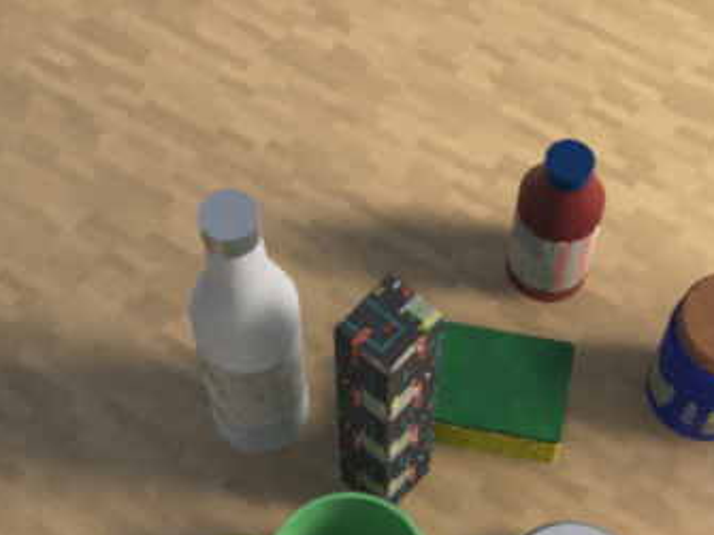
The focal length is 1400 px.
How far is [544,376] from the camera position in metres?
0.853

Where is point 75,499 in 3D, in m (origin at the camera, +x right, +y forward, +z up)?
(-0.172, 0.856, -0.142)

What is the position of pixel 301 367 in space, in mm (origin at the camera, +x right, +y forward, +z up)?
(-32, 815, -58)

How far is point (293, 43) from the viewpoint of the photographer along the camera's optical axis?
1.032 m

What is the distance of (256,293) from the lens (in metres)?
0.727

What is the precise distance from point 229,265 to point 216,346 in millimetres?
69

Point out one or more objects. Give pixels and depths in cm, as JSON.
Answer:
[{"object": "sponge", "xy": [501, 391], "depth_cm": 84.8}, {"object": "bottle", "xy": [555, 222], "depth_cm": 84.2}]

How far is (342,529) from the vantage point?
818 mm

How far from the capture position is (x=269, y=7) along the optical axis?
1.049m

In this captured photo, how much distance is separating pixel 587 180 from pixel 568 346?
108mm

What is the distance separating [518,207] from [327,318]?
5.89 inches

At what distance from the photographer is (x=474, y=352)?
0.861 meters

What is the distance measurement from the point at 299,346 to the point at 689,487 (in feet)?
0.863

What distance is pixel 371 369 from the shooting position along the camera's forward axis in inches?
26.98

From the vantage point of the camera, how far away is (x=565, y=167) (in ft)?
2.696
